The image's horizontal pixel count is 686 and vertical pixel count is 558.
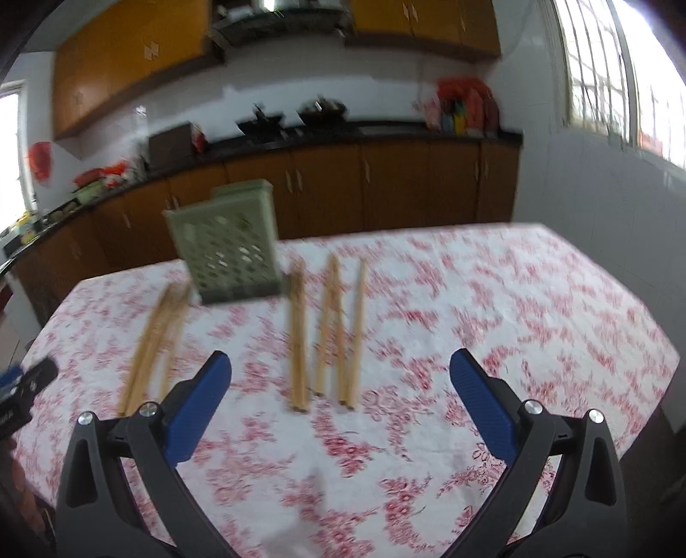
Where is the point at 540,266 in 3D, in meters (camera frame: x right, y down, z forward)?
(0.355, -0.024, 0.373)

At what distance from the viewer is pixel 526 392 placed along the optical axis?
19.1 centimetres

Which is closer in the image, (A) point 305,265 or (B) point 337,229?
(A) point 305,265

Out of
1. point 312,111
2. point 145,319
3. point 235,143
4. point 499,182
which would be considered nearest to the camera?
point 145,319

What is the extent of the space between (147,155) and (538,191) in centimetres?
292.6

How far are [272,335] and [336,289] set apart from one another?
109 mm

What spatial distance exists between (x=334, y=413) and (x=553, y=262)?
1.550 ft

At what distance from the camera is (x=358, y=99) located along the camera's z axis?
162.5 cm

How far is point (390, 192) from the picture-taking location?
4.886 ft

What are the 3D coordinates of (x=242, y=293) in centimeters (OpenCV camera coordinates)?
(-13.6, 1.8, 34.4)

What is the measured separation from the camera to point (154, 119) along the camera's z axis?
1411 millimetres

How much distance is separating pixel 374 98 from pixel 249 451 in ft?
6.957

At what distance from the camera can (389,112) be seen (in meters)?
1.698

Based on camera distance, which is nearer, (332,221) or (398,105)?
(332,221)

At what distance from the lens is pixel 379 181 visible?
1.445 m

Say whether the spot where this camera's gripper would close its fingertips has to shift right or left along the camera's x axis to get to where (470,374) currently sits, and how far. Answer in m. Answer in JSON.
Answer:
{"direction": "right", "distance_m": 0.050}

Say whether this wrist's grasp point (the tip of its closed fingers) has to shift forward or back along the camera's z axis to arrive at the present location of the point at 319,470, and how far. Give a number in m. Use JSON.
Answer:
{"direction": "forward", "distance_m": 0.031}

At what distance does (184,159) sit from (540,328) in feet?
7.185

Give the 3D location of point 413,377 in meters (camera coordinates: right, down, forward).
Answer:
(0.067, 0.091, 0.228)

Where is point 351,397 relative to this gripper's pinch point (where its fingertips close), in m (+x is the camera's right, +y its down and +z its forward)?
(0.008, 0.065, 0.083)

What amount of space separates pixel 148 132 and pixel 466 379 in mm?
2447

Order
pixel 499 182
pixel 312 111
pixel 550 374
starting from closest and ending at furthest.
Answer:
pixel 550 374 → pixel 312 111 → pixel 499 182

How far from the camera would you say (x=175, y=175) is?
1220 millimetres

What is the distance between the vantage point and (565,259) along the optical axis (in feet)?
1.290

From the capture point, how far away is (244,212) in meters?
0.282

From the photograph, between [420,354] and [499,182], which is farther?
[499,182]

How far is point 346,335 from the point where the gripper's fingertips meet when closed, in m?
0.156
